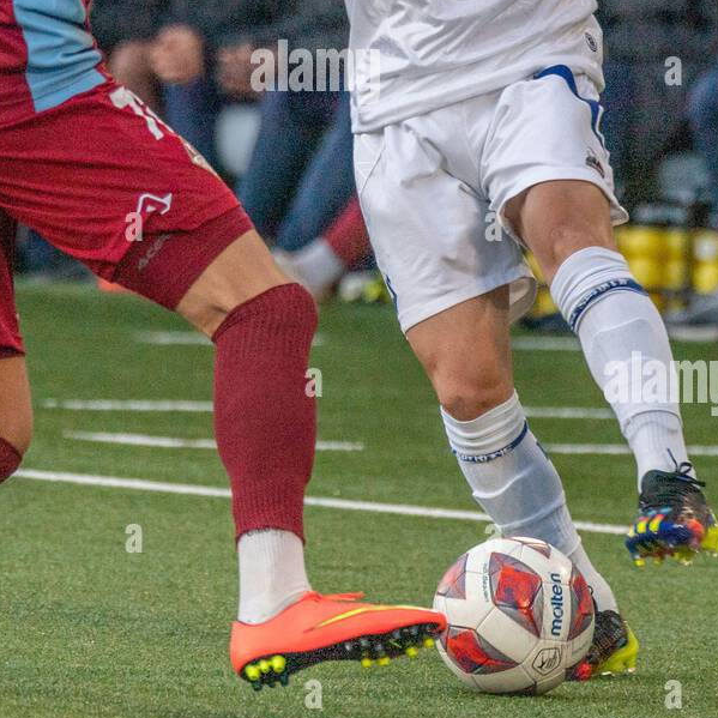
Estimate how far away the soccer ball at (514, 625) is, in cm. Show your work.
Opposite edges: (432, 608), (595, 608)
True span ≈ 29.1 cm
Span in the image = 595 - 432 = 163 px
Focal length ≈ 3130 px
Distance = focal length × true span / span in the image = 3130 × 29.1 / 163 = 558.8 cm
